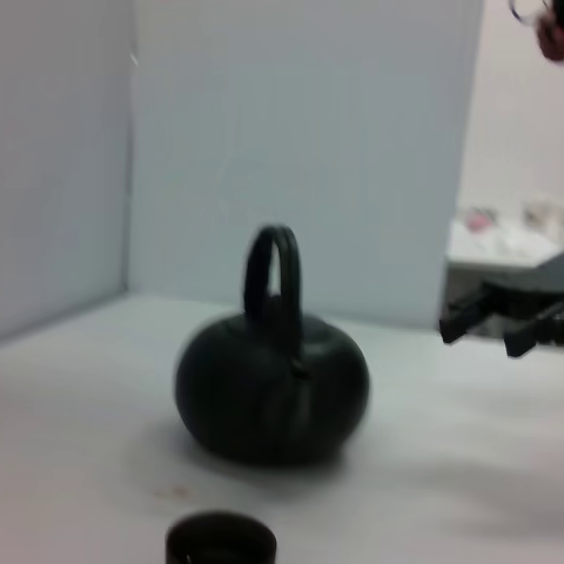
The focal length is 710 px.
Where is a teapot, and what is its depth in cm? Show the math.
Location: (273, 385)
Endpoints: (219, 321), (363, 411)
Size in the image = sqrt((363 - 219)^2 + (411 - 321)^2) = 170 px
Actual size: about 11.1 cm
Distance from the camera = focal length * actual size / size in the image = 710 * 11.1 / 170 = 46.4 cm
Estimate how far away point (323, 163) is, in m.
0.840
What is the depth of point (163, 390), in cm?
59.7
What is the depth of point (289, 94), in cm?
83.6
